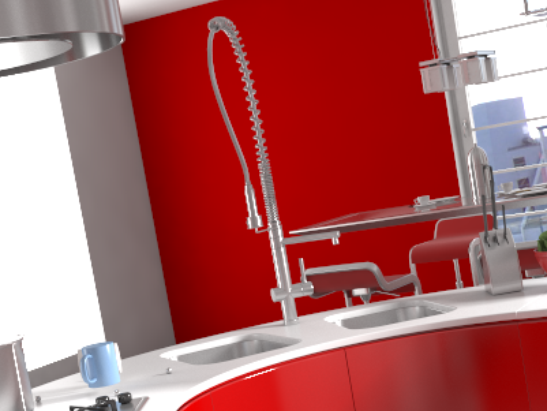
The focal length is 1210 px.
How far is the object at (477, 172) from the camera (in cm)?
612.8
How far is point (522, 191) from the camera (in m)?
6.026
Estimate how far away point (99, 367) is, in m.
2.946
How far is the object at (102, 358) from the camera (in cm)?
311.5
